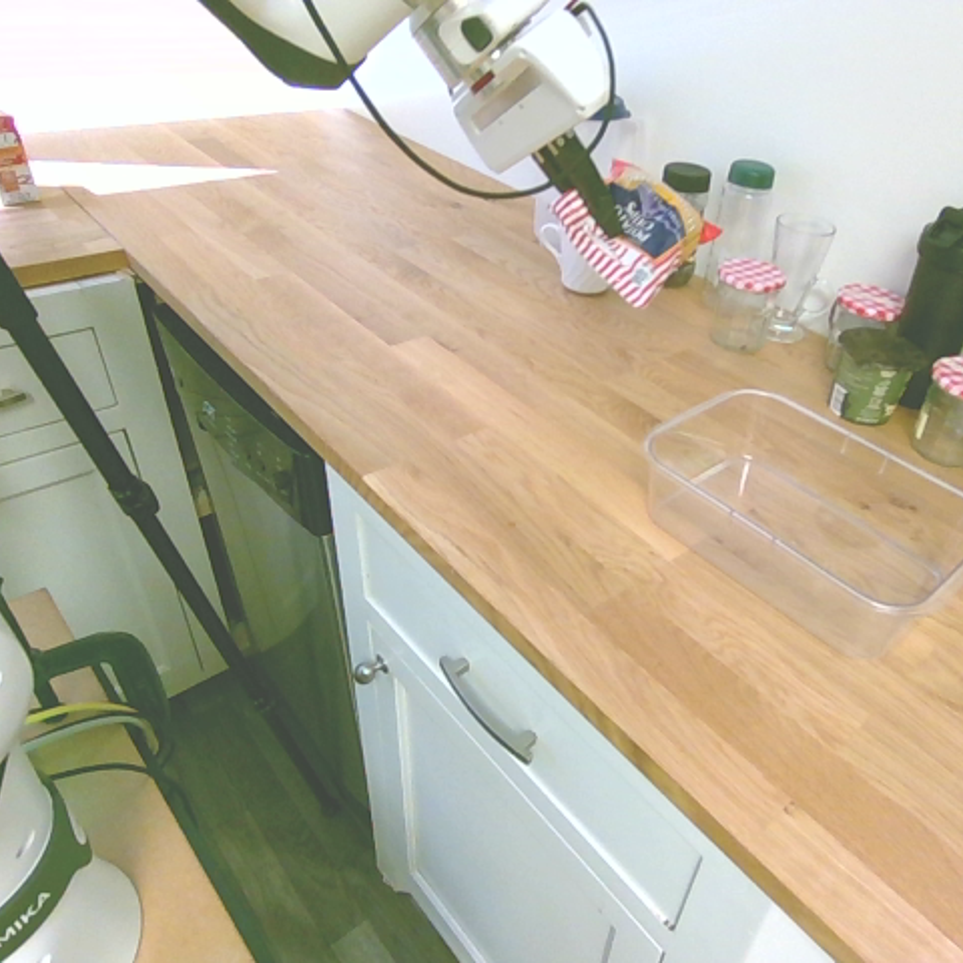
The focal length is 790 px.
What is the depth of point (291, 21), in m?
0.518
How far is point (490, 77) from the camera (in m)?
0.631
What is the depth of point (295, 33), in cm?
52.4
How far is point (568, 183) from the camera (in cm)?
69.1
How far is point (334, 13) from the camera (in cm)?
52.4
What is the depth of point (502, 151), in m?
0.716
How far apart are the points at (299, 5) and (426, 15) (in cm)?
11.7
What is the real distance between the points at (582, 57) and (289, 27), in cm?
20.4
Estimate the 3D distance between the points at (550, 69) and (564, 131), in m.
0.086
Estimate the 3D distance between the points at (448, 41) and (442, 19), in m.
0.015
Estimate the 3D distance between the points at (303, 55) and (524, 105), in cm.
17.5
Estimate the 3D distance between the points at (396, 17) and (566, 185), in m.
0.198
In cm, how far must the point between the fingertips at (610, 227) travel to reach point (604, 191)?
3.3
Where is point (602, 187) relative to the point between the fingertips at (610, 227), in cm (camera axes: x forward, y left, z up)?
-2.3, 0.8, 2.8
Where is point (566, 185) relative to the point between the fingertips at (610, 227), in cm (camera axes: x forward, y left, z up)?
-2.1, 4.0, 3.1
